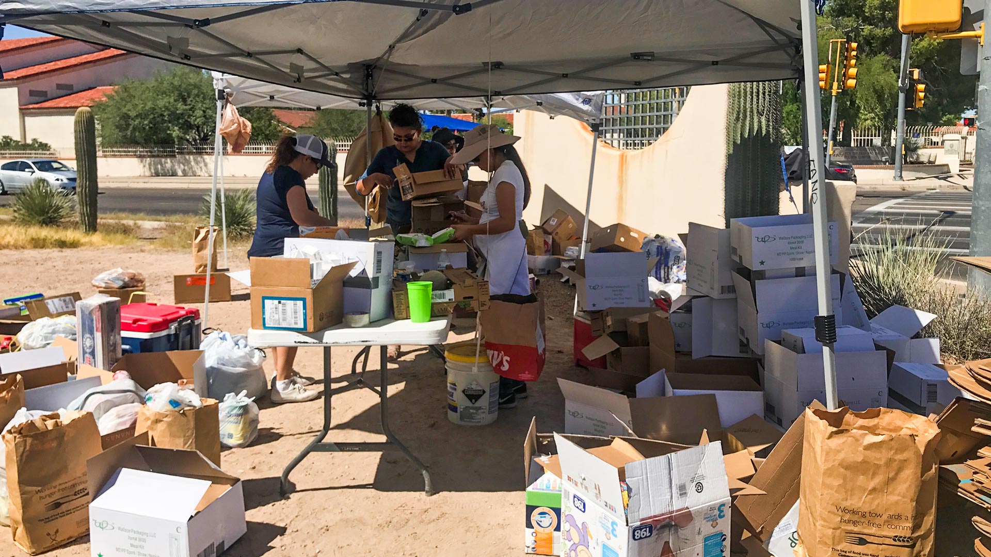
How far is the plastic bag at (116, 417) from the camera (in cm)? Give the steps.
Edge pixels: (96, 420), (141, 406)
Actual size: about 23.4 cm
Apparent size = sqrt((141 - 96)^2 + (420 - 406)^2) = 47 px
Focal length: about 730 px
Depth = focal length * actual size / apparent size = 730 * 23.4 / 47 = 363.4 cm
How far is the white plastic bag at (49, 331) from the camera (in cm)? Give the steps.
Edge pixels: (16, 339), (76, 324)
Actual size: about 39.8 cm
Apparent size = sqrt((76 - 16)^2 + (339 - 324)^2) = 62 px
Depth = focal length * actual size / apparent size = 730 * 39.8 / 62 = 468.6 cm
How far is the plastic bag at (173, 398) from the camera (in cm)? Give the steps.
Edge pixels: (144, 400), (201, 398)
Actual size: about 27.9 cm
Apparent size = sqrt((201 - 144)^2 + (400 - 398)^2) = 57 px
Depth = focal length * actual size / apparent size = 730 * 27.9 / 57 = 357.3 cm
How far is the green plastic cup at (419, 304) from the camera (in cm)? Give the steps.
Edge pixels: (419, 281), (419, 322)
Actual size: about 19.5 cm
Apparent size = 322 - 281 = 41 px
Depth = focal length * actual size / apparent size = 730 * 19.5 / 41 = 347.2 cm
